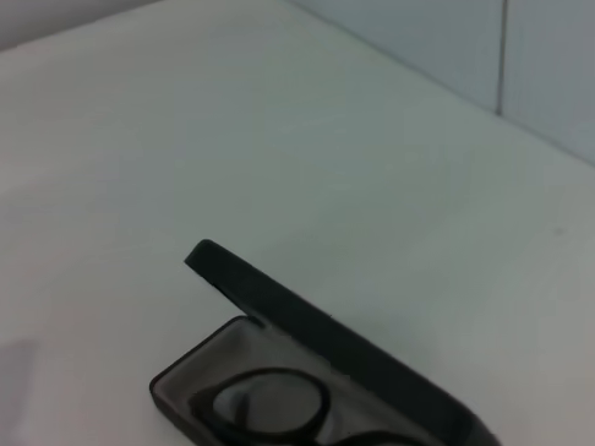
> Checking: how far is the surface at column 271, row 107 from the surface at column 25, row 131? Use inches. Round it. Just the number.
8
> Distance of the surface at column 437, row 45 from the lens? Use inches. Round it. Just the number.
22
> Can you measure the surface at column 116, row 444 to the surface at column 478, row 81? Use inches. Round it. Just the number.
14
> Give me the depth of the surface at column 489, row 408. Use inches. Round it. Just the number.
14
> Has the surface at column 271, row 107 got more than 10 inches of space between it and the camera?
Yep
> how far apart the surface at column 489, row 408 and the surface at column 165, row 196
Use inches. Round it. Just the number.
11
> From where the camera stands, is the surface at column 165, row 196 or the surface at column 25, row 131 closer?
surface at column 165, row 196
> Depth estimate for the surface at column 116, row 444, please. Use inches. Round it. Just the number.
15
